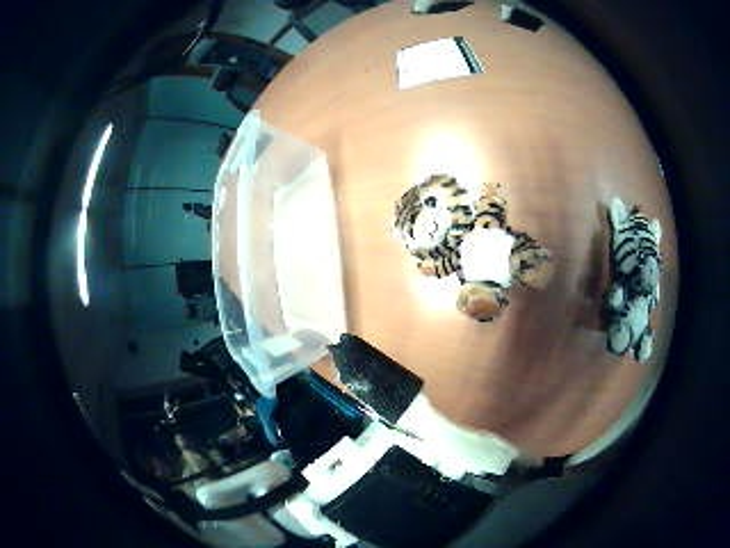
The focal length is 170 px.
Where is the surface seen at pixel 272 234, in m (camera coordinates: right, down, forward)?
(-0.265, -0.103, 0.460)

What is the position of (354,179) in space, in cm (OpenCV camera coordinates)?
(-1.6, -16.3, 28.9)

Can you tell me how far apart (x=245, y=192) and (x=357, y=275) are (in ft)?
0.687

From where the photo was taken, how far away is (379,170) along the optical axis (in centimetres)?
25.7

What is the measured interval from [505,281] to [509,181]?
13.2cm

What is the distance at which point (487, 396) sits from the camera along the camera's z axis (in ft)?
0.566

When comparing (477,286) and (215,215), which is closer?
(477,286)

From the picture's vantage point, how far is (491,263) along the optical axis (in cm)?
12.7

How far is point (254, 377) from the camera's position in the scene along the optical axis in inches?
8.79

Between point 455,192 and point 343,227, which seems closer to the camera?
point 455,192

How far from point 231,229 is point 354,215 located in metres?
0.342

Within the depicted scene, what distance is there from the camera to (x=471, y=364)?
0.191 m

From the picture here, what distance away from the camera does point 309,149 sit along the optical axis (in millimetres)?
290

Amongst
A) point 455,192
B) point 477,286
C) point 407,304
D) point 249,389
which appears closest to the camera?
point 477,286

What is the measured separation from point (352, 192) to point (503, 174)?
237mm

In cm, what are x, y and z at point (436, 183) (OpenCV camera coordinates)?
(7.3, -8.6, 15.4)

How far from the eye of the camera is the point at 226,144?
132.2 centimetres

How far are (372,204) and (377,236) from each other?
0.177 ft

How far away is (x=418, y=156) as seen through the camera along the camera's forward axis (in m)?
0.216

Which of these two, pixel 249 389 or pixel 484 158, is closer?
pixel 484 158

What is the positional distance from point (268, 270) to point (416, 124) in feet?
1.616

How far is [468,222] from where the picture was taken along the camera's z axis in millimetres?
143

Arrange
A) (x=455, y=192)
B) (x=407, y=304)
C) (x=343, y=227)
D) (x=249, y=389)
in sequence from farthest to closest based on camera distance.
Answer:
1. (x=249, y=389)
2. (x=343, y=227)
3. (x=407, y=304)
4. (x=455, y=192)
